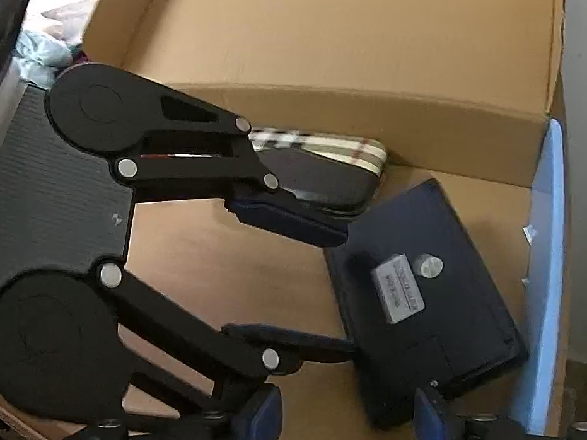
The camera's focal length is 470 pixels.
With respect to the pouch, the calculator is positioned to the right in the frame.
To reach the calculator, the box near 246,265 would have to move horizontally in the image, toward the right.
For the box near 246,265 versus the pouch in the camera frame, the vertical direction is down.
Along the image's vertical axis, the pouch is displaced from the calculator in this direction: up.
